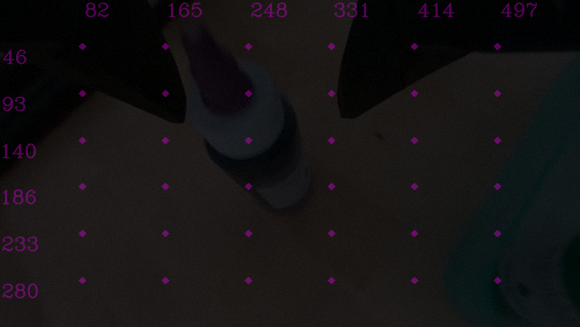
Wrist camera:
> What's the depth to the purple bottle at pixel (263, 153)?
~10.0 cm
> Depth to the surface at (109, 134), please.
~21.4 cm
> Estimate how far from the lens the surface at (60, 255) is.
~18.3 cm
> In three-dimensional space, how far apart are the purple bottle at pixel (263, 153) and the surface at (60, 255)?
~17.1 cm
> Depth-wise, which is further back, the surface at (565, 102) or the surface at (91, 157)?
The surface at (91, 157)
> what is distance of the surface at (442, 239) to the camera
~15.1 cm
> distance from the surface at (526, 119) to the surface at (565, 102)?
~2.4 cm
